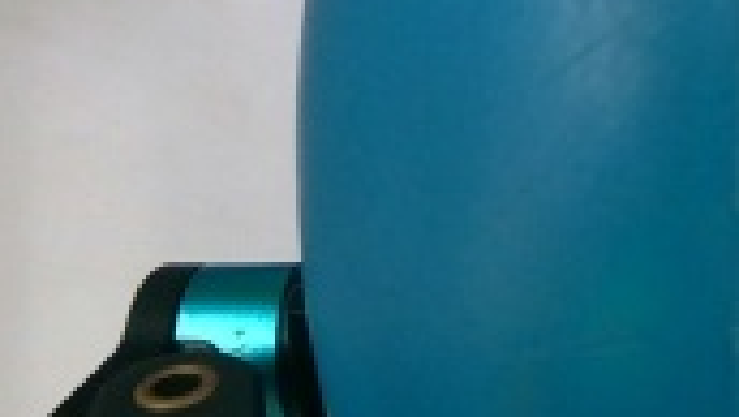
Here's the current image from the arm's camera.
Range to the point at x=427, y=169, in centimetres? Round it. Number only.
6
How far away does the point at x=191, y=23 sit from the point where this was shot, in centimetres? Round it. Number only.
40
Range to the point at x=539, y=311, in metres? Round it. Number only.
0.06
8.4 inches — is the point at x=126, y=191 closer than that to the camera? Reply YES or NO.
NO
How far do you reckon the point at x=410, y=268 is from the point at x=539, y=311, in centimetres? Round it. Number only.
1
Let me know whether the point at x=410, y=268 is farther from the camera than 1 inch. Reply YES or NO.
YES
